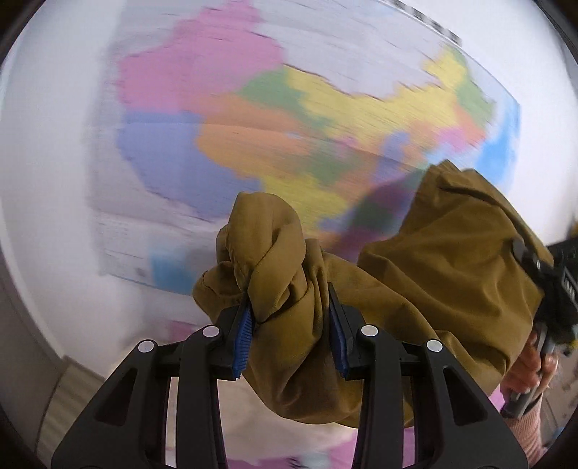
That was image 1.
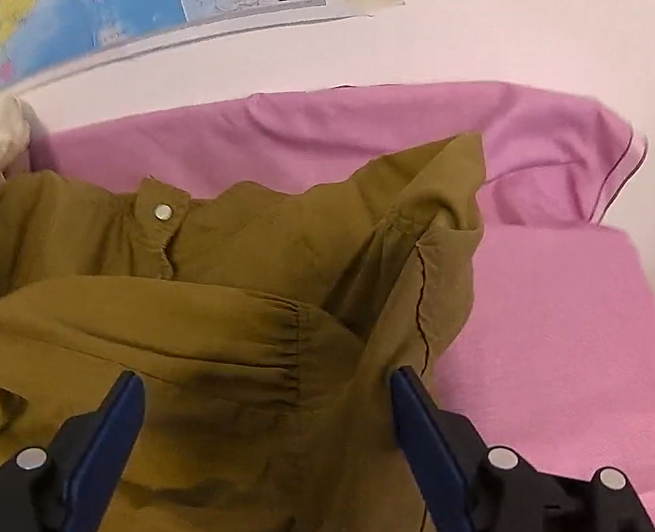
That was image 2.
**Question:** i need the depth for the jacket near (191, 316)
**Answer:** The jacket near (191, 316) lies at roughly 7.8 in from the camera.

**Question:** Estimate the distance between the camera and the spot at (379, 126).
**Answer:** The spot at (379, 126) sits 14.4 in from the camera.

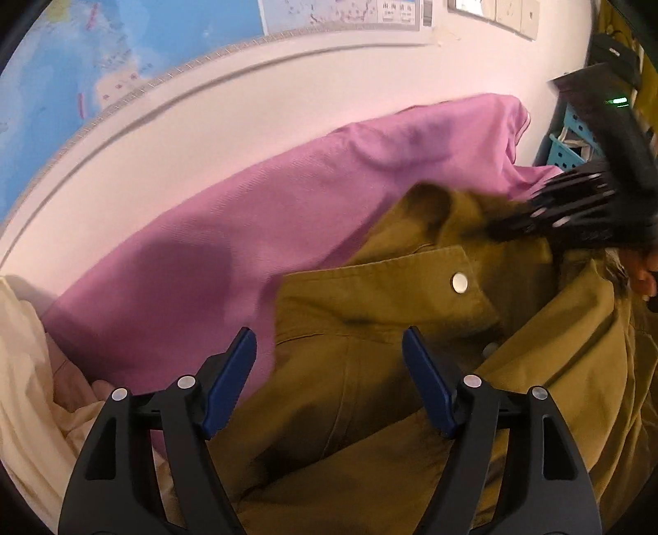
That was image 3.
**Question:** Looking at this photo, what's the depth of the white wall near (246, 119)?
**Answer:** The white wall near (246, 119) sits 5.5 in from the camera.

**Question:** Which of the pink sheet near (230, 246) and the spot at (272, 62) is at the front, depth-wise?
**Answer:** When the pink sheet near (230, 246) and the spot at (272, 62) are compared by distance to the camera, the closer is the spot at (272, 62).

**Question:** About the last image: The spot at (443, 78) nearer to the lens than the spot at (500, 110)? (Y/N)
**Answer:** Y.

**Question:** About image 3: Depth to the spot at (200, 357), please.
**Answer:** The range from the camera to the spot at (200, 357) is 7.6 in.

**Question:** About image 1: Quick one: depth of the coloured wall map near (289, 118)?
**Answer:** From the lens, the coloured wall map near (289, 118) is about 10.9 in away.

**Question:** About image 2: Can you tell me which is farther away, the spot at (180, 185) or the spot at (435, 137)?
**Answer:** Out of the spot at (180, 185) and the spot at (435, 137), the one further from the camera is the spot at (180, 185).

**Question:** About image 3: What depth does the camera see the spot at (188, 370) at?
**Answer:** The range from the camera to the spot at (188, 370) is 7.6 in.

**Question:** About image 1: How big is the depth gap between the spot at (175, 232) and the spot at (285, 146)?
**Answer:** Taking the spot at (285, 146) as the reference, the spot at (175, 232) is farther away by 2.6 in.

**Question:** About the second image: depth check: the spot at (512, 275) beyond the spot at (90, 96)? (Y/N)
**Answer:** N.

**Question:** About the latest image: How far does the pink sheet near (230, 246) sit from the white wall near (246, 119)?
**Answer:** The vector from the white wall near (246, 119) to the pink sheet near (230, 246) has a length of 3.6 in.

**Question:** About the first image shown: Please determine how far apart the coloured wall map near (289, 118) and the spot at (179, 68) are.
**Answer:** The spot at (179, 68) lies at a distance from the coloured wall map near (289, 118) of about 7.5 in.

